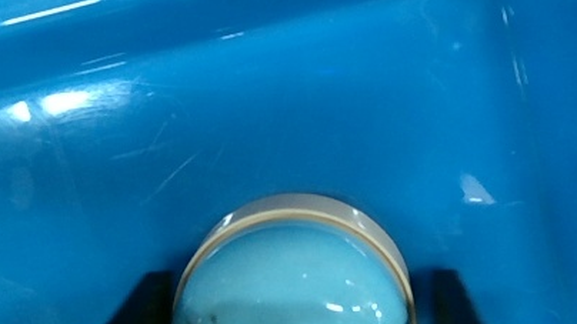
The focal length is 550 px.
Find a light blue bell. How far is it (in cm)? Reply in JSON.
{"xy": [296, 301], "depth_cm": 12.4}
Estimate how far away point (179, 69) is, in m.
0.15
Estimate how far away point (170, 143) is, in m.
0.15
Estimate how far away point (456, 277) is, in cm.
14.4
